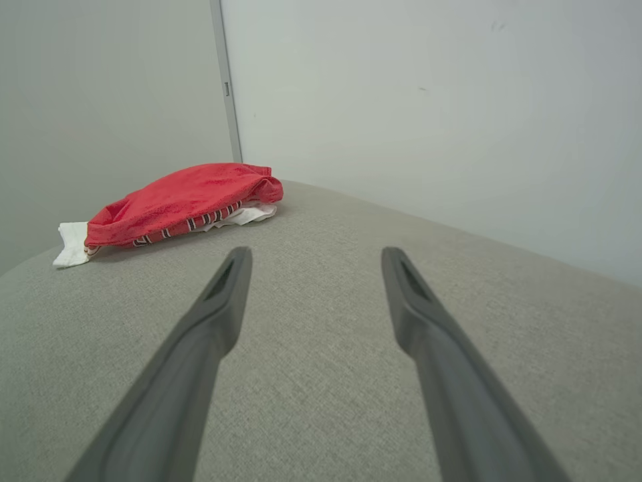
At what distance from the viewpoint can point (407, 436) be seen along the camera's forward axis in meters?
0.194

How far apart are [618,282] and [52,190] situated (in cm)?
103.6

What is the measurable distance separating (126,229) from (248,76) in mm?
661

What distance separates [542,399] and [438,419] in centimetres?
19.8

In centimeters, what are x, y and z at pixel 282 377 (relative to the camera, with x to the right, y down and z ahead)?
(-2.7, 9.7, 23.2)

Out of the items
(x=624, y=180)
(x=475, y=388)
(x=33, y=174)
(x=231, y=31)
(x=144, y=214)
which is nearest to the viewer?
(x=475, y=388)

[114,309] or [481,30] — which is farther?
[481,30]

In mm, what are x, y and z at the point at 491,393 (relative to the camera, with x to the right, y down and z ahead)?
(32, 29, 61)

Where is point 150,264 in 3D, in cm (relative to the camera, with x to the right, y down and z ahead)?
(-19.5, 2.7, 36.6)

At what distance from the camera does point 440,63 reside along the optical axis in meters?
0.527

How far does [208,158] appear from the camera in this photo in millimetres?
965

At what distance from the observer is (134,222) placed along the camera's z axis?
36.9 centimetres

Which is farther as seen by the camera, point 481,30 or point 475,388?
point 481,30

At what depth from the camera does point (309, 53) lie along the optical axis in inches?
27.49

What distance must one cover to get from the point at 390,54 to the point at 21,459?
2.269 feet

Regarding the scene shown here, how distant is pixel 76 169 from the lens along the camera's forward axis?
2.474 feet

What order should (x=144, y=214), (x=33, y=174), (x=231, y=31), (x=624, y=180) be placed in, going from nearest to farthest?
1. (x=144, y=214)
2. (x=624, y=180)
3. (x=33, y=174)
4. (x=231, y=31)

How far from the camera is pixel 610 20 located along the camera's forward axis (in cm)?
37.4

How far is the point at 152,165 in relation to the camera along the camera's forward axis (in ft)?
2.843

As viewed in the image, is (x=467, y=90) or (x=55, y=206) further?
(x=55, y=206)

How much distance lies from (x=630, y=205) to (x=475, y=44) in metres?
0.313

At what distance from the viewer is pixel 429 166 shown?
60.7 cm

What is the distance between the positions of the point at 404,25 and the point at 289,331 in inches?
21.44
